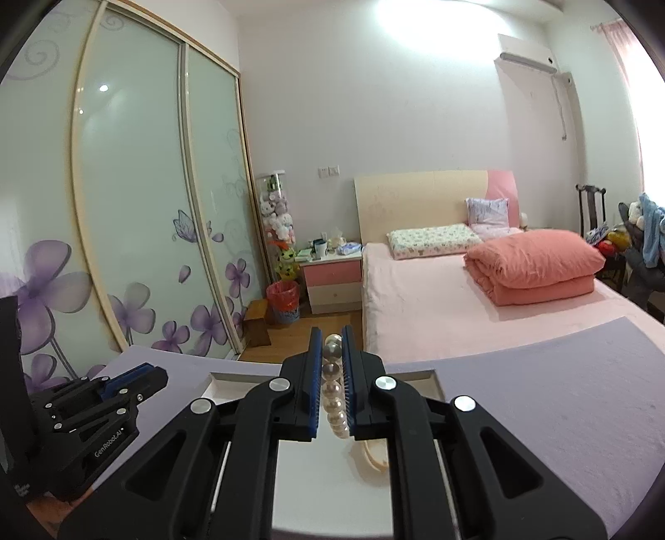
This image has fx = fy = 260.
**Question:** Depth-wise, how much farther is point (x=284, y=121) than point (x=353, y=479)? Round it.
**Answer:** ~1.8 m

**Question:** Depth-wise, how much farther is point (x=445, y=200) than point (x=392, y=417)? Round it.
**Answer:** ~1.9 m

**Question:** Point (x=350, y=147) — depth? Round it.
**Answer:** ~2.0 m

